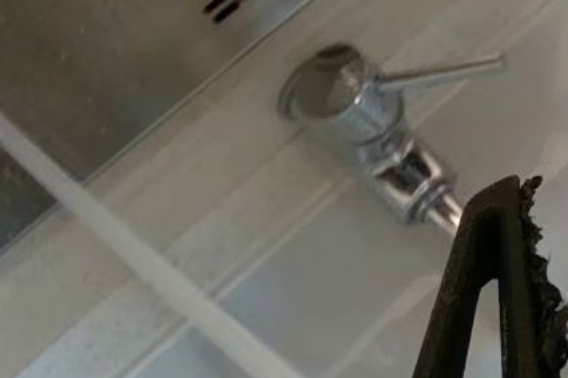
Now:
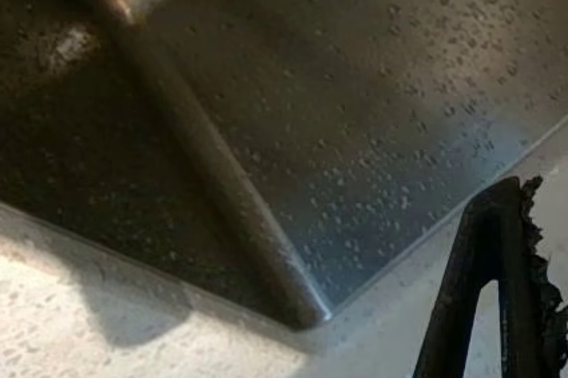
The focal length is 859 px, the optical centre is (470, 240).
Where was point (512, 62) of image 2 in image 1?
[92, 94]
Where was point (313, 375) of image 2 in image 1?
out of view
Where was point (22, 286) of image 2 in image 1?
out of view
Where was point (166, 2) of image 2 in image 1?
out of view
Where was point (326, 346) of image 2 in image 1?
out of view
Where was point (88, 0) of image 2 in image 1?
out of view
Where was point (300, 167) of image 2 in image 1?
out of view
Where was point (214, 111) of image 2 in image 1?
out of view
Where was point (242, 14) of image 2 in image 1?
out of view
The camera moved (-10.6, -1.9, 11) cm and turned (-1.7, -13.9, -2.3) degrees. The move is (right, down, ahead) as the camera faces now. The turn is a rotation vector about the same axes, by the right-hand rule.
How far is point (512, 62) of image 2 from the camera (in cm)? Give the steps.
Match in image 1: (92, 94)
Lens distortion: small
Without the rotation = (92, 94) rotated by (1.7, 13.9, 2.3) degrees = (326, 69)
Disparity in x = 326 - 512 = -186 px
Pixels from centre = 326 - 470 = -144 px
Depth = (focal length × move right - pixels from centre × move ahead) / disparity = (859 × (-10.6) - (-144) × 11) / (-186) = (-9105.4 - (-1584)) / (-186) = -7521.4 / (-186) = 40.4 cm
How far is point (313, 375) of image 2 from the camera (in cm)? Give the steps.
Match in image 1: out of view, so can't triangulate
Depth ≈ 38.4 cm
